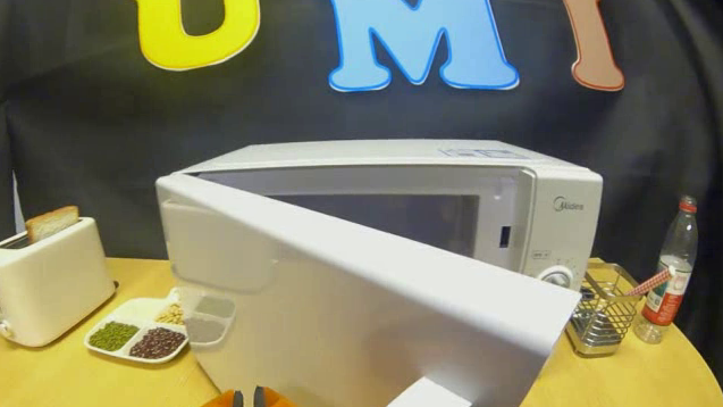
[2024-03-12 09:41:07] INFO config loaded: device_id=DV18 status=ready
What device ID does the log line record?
DV18
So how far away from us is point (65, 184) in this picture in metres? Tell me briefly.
About 0.673 m from the camera.
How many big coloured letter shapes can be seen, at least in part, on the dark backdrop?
Three big coloured letter shapes are visible on the backdrop.
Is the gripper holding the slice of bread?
No, the bread is in the toaster.
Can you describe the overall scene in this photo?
A white microwave with its door ajar stands on a yellow table in front of a dark backdrop with colourful letters. To its left are a white toaster with bread and a divided dish of beans and other small foods. To its right are a wire basket and a clear plastic bottle with a red cap.
